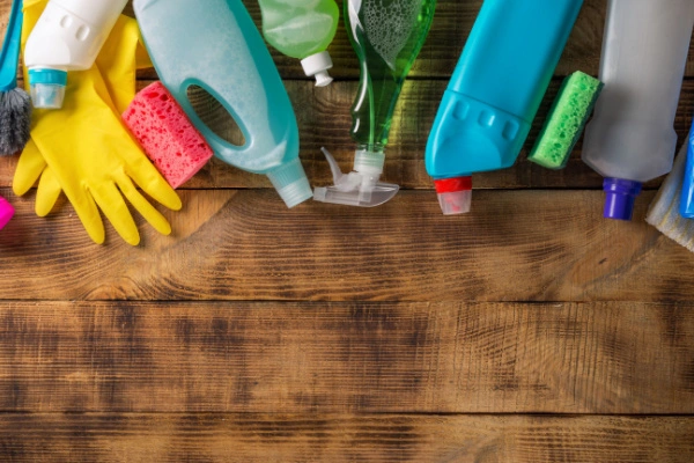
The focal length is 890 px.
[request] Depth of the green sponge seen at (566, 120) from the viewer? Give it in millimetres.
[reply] 821 mm
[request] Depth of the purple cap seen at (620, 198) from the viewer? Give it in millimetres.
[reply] 851 mm
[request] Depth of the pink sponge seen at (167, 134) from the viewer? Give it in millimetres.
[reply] 835 mm
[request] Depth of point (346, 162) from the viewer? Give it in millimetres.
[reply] 881 mm
